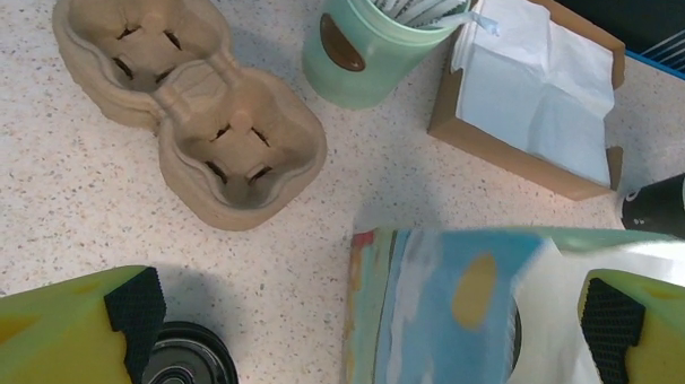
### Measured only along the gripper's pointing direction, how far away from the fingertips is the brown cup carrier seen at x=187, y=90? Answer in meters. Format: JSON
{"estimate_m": 0.219}

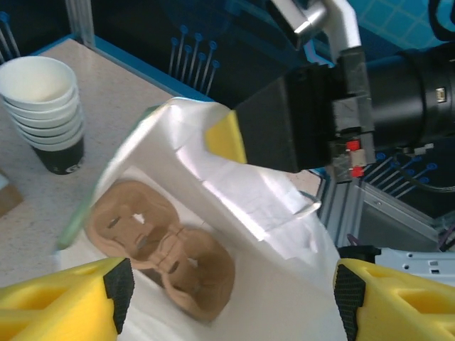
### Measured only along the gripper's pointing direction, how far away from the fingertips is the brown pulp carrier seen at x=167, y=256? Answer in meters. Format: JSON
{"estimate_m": 0.202}

